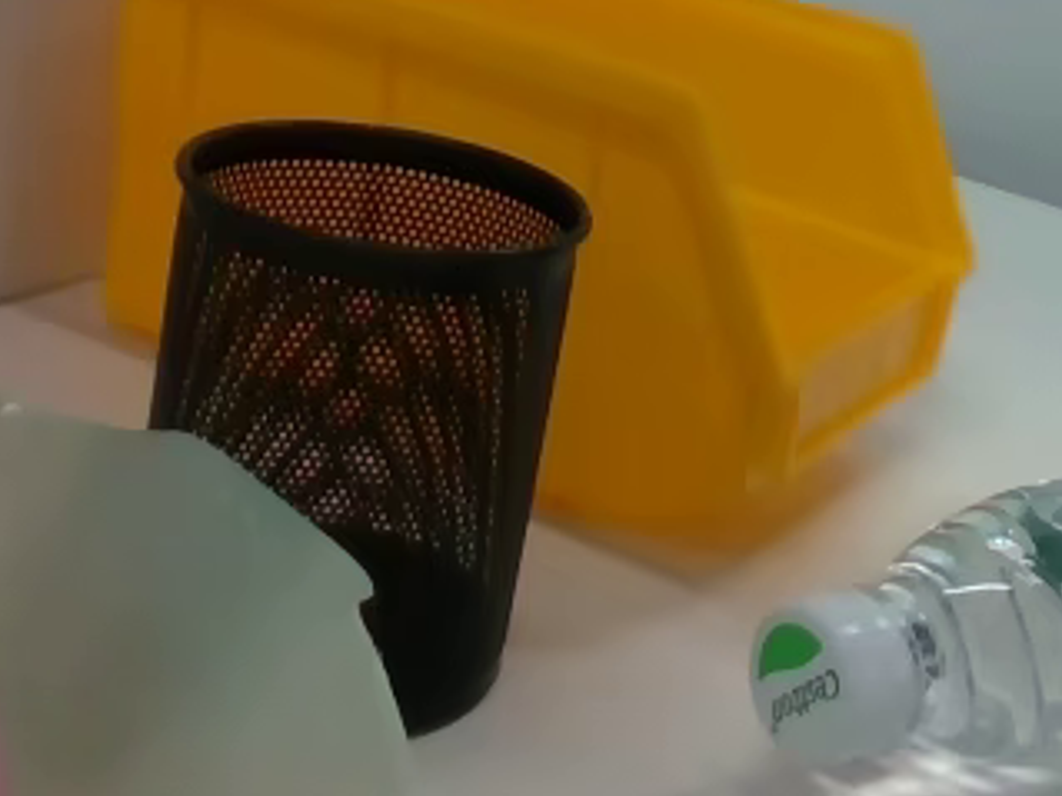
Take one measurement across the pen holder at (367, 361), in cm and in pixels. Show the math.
Physical span ≈ 7.6 cm
Opposite edges: (154, 381), (539, 458)
Span in the image = √((539 - 154)² + (458 - 381)²) = 393 px
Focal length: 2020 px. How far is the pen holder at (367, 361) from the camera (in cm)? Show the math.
Distance from the camera = focal length × physical span / span in the image = 2020 × 7.6 / 393 = 39.1 cm
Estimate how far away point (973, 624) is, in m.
0.408
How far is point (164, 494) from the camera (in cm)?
37.4
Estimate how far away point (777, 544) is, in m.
0.525
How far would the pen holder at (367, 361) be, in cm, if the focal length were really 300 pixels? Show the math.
Distance from the camera = focal length × physical span / span in the image = 300 × 7.6 / 393 = 5.8 cm
